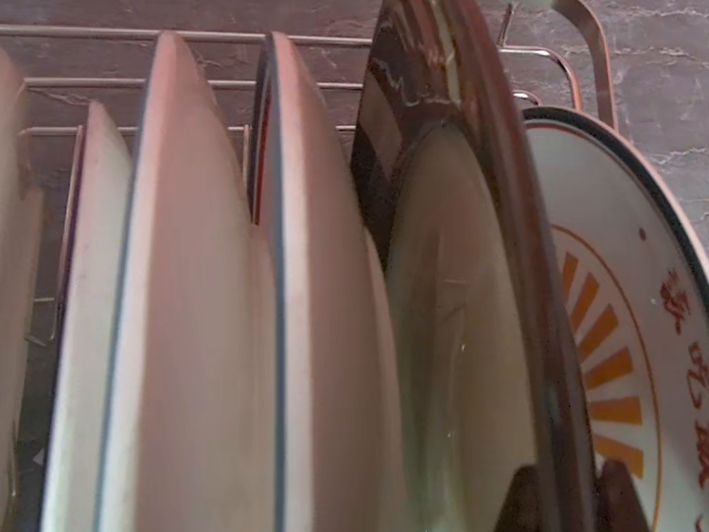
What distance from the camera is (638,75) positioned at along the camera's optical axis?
0.320 meters

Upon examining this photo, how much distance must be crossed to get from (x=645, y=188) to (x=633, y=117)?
204 millimetres

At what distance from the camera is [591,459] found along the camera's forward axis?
0.070m

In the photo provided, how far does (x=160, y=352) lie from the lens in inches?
3.91

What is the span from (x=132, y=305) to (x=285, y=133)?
3.2cm

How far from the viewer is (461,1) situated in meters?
0.103

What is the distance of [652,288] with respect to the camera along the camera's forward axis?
145mm

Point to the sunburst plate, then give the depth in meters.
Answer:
[654, 358], 0.150 meters

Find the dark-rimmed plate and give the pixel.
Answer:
(438,54)

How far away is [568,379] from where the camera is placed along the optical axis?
0.229 ft

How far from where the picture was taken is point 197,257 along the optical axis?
0.356ft

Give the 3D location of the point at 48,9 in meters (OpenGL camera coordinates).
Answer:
(-0.130, 0.110, -0.327)

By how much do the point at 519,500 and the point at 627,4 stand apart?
0.323 metres

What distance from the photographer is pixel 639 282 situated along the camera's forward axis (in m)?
0.151

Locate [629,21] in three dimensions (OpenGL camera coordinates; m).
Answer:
(0.153, 0.129, -0.324)
